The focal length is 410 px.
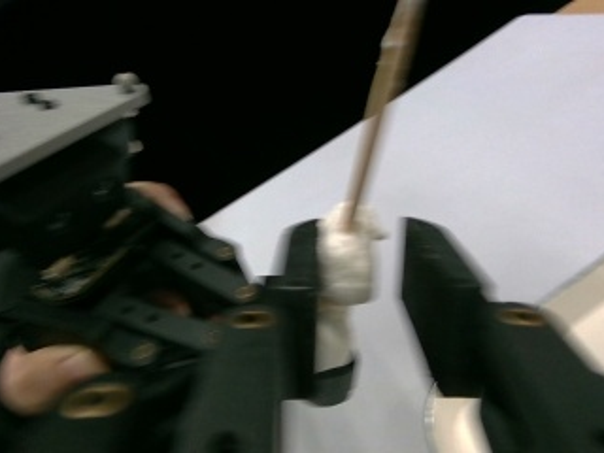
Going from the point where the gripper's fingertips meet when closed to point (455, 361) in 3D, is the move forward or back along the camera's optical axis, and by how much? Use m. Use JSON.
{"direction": "back", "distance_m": 0.044}

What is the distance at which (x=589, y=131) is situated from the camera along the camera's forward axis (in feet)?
0.890

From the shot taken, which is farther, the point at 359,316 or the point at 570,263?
the point at 359,316

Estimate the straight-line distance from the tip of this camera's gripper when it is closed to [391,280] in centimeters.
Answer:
15.8

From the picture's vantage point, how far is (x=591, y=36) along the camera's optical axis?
365mm

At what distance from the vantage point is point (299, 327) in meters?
0.071

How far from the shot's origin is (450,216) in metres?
0.278

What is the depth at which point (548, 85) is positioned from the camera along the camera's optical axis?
1.116 feet

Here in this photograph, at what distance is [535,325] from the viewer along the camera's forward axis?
61 millimetres

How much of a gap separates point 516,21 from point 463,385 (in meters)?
0.554

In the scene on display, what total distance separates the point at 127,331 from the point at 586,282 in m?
0.197

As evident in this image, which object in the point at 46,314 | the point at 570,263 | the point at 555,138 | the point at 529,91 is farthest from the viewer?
the point at 529,91

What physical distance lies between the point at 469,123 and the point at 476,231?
5.69 inches

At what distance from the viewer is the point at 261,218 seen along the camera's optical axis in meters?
0.413

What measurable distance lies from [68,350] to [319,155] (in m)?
0.348

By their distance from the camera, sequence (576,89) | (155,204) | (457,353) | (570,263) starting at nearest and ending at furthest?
(457,353)
(155,204)
(570,263)
(576,89)

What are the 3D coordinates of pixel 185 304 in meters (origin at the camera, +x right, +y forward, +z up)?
(-0.049, 0.179, -0.034)

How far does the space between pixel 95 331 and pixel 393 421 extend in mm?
135

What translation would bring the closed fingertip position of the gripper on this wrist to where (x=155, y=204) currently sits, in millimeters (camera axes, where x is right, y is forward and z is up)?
(-78, 68, 16)

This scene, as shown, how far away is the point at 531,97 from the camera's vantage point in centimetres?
34.0

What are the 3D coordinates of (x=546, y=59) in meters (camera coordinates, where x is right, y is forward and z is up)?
(0.234, 0.375, 0.160)

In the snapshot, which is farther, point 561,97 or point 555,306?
point 561,97

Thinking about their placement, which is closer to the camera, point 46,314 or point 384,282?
point 46,314

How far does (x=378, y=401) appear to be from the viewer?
7.97 inches

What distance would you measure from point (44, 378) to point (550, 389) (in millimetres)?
166

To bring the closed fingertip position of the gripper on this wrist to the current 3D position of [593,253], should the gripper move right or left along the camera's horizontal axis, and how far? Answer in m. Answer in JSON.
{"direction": "right", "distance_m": 0.135}

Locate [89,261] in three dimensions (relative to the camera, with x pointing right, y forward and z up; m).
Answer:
(-0.078, 0.156, -0.013)
